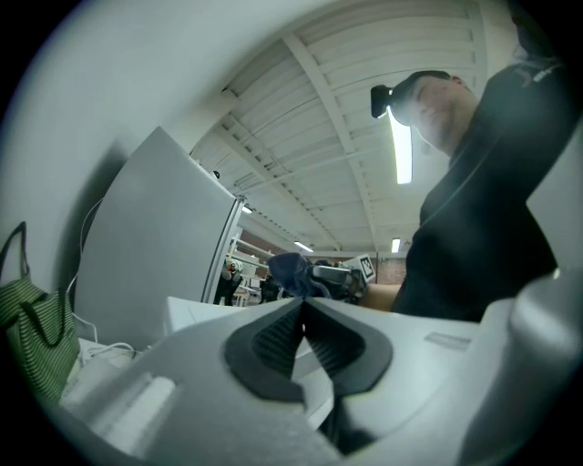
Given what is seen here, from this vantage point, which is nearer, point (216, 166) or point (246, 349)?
point (246, 349)

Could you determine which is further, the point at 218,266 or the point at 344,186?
the point at 344,186

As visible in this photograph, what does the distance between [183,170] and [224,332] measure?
63.1 cm

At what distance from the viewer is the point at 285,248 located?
427.9 cm

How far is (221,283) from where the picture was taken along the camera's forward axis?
1786 millimetres

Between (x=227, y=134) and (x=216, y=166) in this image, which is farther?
(x=216, y=166)

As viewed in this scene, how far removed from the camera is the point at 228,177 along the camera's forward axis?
274.2 centimetres

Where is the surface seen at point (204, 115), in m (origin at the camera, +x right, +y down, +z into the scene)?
(-0.842, -1.079, 0.906)

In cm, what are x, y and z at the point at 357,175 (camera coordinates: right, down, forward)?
(98.6, -89.1, 199.0)

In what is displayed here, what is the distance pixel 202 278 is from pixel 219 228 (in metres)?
0.238

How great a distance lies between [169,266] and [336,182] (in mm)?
2513

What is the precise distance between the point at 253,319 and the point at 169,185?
0.596 meters

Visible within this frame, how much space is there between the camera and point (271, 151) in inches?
79.50

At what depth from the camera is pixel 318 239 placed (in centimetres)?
420.8

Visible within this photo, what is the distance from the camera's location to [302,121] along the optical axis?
146.5 cm

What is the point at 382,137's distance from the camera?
1.382 meters

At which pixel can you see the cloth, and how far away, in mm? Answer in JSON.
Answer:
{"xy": [290, 270], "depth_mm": 272}

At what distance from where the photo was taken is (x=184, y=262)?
47.2 centimetres
